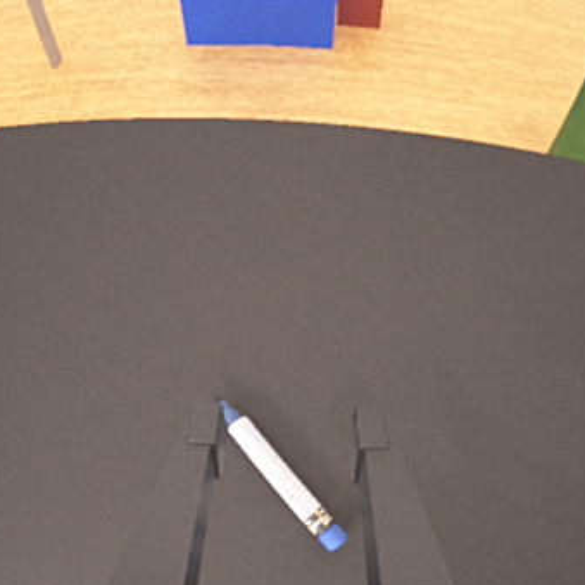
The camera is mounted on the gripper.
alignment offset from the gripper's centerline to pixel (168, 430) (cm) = left: 6, down: 7
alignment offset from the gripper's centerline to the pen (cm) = left: 0, down: 7
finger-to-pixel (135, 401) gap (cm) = 12
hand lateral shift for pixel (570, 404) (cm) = right: 16
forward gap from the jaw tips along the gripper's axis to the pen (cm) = 3
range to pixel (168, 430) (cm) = 23
